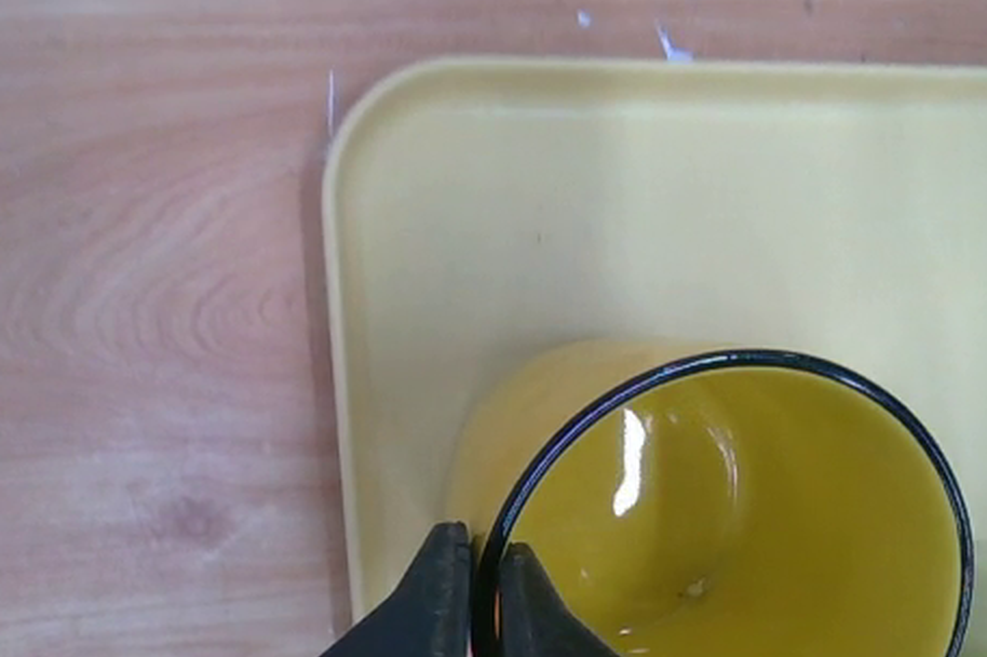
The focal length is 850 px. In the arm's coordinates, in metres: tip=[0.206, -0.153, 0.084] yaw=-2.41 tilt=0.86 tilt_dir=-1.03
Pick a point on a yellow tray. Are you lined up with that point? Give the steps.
Yellow tray: at (949, 234)
Where the gripper would land if lowered straight down: (432, 515)
Gap right in the image ≈ 0.149 m
Gap up in the image ≈ 0.082 m
Image right, in the arm's axes = (cos(yaw), sin(yaw)) = (cos(-2.41), sin(-2.41)) = (-0.744, -0.668)
Image up, in the arm's axes = (-sin(yaw), cos(yaw)) = (0.668, -0.744)
Move = gap right * image right + gap up * image up = 0.149 * (-0.744, -0.668) + 0.082 * (0.668, -0.744) = (-0.056, -0.161) m
New position = tip + move = (0.206, -0.153) + (-0.056, -0.161) = (0.150, -0.314) m
Length of the move = sqrt((-0.056)^2 + (-0.161)^2) = 0.170 m
Lined up (within 0.02 m)? 0.170 >= 0.02, so no
